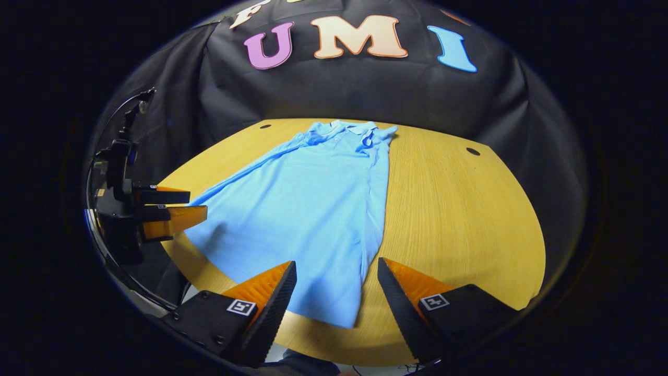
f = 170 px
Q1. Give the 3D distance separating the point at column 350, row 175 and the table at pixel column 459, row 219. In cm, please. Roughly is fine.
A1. 23 centimetres

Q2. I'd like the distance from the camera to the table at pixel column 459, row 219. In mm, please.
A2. 222 millimetres

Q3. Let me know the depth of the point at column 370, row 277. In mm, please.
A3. 173 millimetres

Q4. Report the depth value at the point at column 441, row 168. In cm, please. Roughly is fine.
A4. 34 centimetres

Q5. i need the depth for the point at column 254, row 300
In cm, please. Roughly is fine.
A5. 7 centimetres

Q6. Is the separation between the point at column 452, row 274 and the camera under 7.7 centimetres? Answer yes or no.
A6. no

